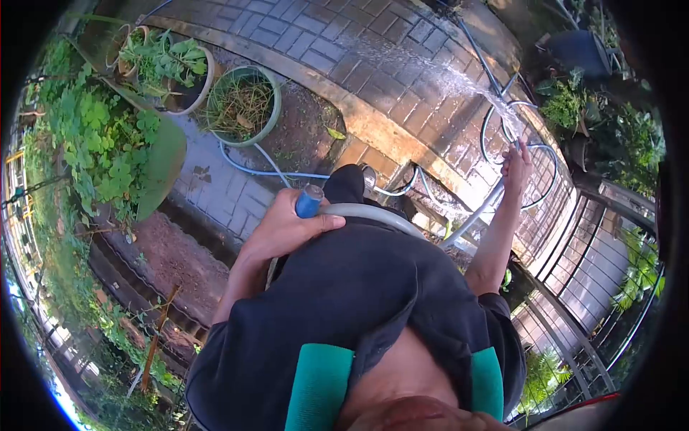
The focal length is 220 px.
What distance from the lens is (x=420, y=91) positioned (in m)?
1.039

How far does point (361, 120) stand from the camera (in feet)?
3.690

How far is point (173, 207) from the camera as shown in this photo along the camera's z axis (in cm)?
137.4

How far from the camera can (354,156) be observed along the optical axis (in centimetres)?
120.1

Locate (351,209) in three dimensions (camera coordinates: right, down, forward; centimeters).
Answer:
(1.9, -0.2, 28.7)

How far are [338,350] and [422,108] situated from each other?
4.149 ft

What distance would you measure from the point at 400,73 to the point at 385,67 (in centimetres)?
8.8

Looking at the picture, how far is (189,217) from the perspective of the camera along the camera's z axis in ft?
4.489

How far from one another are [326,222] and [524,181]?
43.0 cm

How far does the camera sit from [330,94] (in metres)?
1.064

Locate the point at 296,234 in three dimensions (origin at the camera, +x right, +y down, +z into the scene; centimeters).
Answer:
(-4.7, 2.7, 25.4)

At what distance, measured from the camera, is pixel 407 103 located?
108.3cm

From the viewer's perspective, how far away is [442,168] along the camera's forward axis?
1187 mm

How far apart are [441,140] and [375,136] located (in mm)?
397

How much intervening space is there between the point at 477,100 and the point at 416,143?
515mm

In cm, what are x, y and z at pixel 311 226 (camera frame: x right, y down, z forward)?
(-3.1, 1.8, 26.3)

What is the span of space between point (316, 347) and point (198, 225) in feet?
5.139

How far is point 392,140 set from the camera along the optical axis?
1.160 meters
